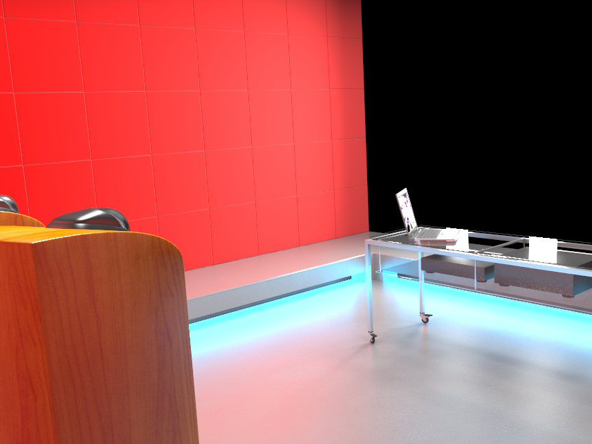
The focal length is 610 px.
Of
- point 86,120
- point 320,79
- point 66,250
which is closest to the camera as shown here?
point 66,250

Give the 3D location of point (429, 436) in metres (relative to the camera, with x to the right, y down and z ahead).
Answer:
(0.60, 0.96, 2.75)

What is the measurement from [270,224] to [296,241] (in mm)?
376

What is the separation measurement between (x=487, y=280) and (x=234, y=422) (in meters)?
1.62

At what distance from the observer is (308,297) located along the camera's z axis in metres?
5.09

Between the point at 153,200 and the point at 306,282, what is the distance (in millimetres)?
1412

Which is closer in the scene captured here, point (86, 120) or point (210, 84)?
point (86, 120)

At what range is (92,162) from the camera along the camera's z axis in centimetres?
458

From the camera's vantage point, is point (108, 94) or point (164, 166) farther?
point (164, 166)

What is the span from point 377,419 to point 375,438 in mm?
185

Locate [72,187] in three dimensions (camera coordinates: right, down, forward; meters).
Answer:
(-1.66, -0.25, 4.49)

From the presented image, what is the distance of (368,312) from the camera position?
3935 millimetres

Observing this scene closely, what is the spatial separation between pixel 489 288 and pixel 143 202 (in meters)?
2.78

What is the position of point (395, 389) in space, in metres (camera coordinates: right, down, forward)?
(0.52, 0.89, 3.25)

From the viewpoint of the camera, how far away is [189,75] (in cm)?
506

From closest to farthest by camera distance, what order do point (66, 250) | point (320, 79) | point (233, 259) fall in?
1. point (66, 250)
2. point (233, 259)
3. point (320, 79)

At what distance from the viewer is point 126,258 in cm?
72

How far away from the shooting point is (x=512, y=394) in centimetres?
313

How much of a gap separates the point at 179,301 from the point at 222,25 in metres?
4.79

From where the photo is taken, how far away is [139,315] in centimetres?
74

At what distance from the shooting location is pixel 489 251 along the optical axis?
3.28m

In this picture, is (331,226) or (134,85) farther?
(331,226)

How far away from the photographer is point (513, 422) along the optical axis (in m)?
2.85
